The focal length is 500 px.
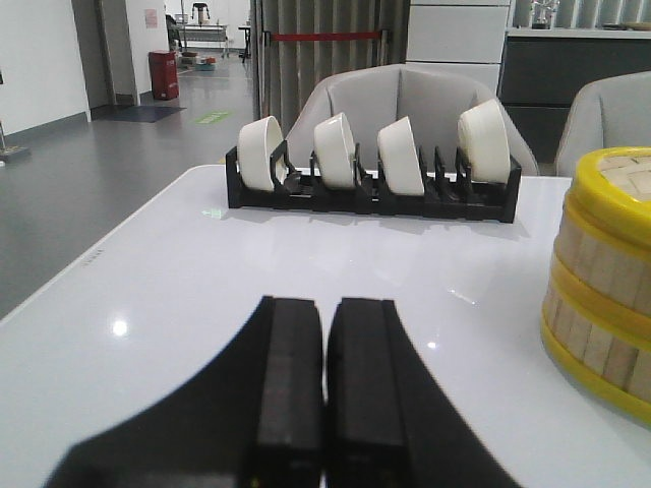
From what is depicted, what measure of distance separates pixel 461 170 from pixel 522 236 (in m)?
0.161

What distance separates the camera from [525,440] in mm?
336

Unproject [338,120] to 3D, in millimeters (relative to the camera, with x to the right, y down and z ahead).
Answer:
(17, -146, 721)

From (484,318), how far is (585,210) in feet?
0.480

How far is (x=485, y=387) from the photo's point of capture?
383 millimetres

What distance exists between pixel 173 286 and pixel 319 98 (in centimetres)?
61.1

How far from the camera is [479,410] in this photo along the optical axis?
361mm

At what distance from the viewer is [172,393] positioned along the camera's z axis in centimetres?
7.6

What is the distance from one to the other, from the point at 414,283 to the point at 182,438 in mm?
480

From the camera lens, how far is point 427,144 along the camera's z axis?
3.361 ft

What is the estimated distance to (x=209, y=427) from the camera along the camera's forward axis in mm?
69

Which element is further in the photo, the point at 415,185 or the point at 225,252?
the point at 415,185

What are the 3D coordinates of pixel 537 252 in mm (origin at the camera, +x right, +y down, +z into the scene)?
(255, 38, 606)

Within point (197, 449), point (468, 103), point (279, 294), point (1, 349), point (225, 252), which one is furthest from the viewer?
point (468, 103)

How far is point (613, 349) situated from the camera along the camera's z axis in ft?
1.165

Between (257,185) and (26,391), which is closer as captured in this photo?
(26,391)

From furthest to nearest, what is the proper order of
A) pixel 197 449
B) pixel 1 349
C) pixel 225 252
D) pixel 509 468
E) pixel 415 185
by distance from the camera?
pixel 415 185
pixel 225 252
pixel 1 349
pixel 509 468
pixel 197 449

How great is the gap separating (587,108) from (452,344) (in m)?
0.777

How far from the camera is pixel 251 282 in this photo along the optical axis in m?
0.529

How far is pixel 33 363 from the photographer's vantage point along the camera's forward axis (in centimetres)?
40.2

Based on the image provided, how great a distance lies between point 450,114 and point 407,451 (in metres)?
0.997

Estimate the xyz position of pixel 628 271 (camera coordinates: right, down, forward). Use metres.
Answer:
(0.202, 0.034, 0.337)

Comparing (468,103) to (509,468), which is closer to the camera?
(509,468)
